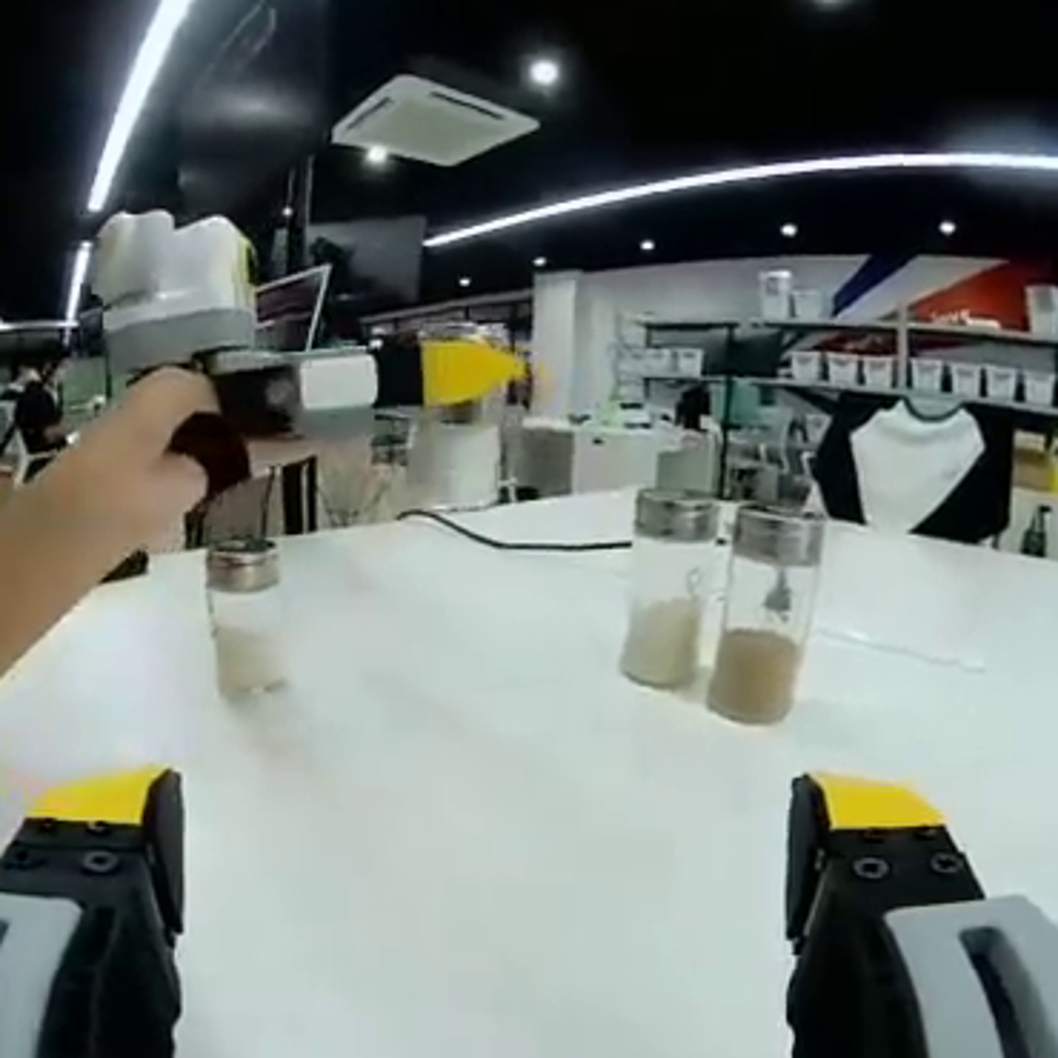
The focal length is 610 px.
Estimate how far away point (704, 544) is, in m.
0.352
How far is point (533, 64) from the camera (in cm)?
247.3
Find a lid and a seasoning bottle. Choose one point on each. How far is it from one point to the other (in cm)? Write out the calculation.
Lid: pixel (241, 567), depth: about 32.4 cm
Seasoning bottle: pixel (673, 524), depth: about 35.1 cm
Gap in the image plane: about 25.3 cm
Depth gap = 35.1 - 32.4 = 2.7 cm
Total distance = sqrt(gap in the image plane^2 + depth gap^2) = sqrt(25.3^2 + 2.7^2) = 25.4 cm
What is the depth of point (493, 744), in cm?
30.4
